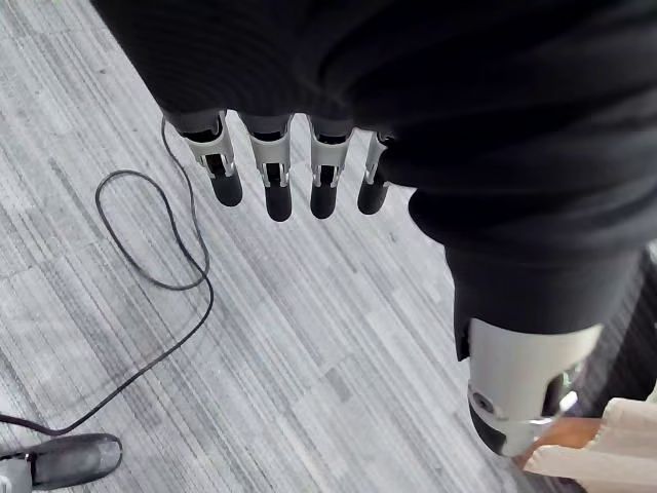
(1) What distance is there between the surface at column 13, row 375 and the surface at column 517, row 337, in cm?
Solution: 67.7
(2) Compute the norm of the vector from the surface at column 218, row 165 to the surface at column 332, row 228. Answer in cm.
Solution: 64.3
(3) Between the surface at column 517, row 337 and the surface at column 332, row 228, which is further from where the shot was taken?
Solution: surface at column 332, row 228
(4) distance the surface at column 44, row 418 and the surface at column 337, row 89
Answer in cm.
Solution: 66.2
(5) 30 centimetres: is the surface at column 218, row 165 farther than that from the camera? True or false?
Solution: False
